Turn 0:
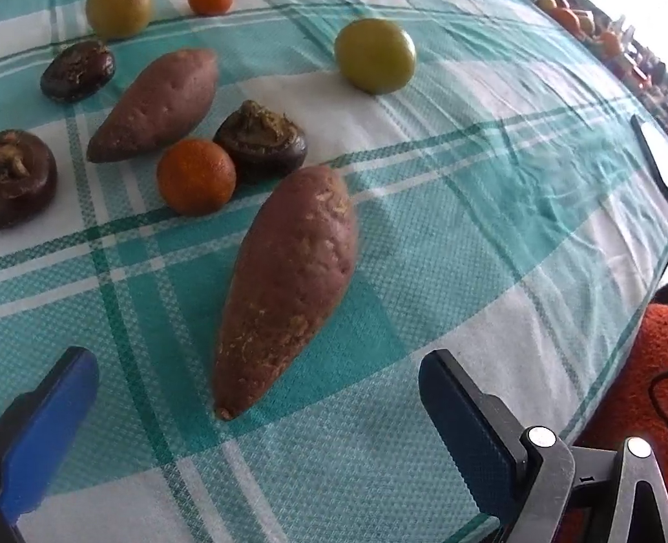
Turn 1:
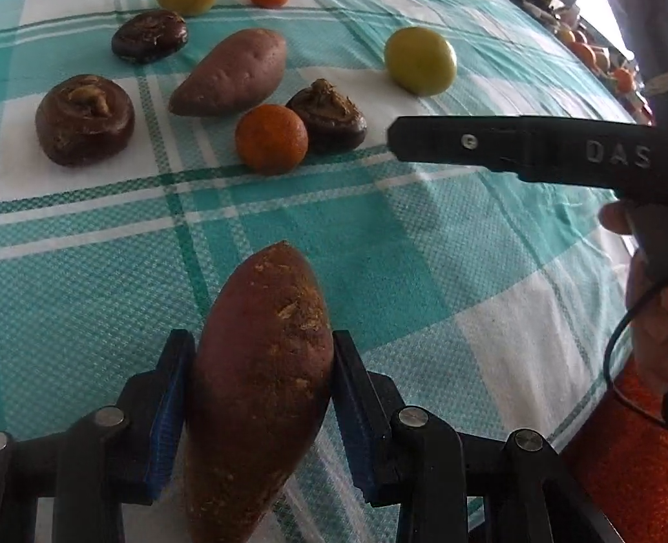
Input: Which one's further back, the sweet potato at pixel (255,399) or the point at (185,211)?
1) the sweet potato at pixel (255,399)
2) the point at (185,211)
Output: 2) the point at (185,211)
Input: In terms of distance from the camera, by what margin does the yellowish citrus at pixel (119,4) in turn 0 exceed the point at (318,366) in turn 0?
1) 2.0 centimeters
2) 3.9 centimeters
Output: 2) 3.9 centimeters
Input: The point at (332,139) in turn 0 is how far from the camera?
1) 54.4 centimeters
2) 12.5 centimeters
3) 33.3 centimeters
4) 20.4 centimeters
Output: 4) 20.4 centimeters
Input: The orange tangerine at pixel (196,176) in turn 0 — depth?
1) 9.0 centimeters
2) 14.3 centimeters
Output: 2) 14.3 centimeters
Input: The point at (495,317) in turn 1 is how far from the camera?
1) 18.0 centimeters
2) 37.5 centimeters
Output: 1) 18.0 centimeters
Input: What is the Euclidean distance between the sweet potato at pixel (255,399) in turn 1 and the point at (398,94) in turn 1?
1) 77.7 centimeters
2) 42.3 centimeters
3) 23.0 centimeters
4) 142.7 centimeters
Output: 3) 23.0 centimeters
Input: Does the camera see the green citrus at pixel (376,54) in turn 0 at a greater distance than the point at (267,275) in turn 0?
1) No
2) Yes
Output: 2) Yes
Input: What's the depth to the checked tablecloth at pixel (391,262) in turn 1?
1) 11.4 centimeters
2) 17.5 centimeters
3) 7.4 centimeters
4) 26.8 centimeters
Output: 2) 17.5 centimeters
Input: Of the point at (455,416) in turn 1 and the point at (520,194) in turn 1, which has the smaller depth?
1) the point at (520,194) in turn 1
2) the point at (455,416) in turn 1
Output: 2) the point at (455,416) in turn 1
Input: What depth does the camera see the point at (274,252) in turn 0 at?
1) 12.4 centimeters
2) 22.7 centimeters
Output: 1) 12.4 centimeters
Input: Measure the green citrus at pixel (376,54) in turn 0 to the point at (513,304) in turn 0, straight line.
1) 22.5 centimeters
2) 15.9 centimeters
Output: 2) 15.9 centimeters
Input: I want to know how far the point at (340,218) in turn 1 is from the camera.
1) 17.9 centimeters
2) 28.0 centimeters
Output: 1) 17.9 centimeters
